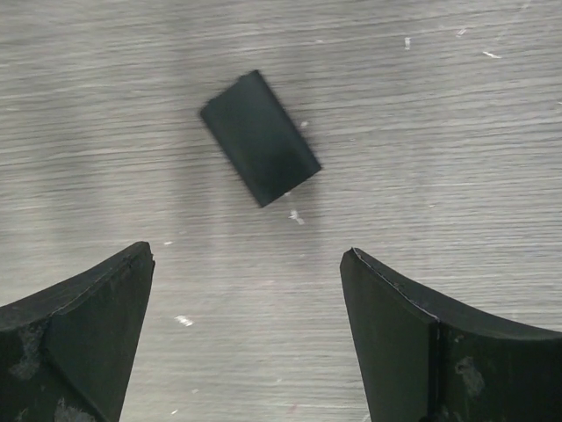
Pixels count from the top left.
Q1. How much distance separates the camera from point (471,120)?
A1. ~20.0cm.

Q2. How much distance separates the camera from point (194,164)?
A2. ~21.0cm.

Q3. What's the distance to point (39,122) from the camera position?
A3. ~20.7cm.

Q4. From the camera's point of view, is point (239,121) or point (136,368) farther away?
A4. Point (136,368).

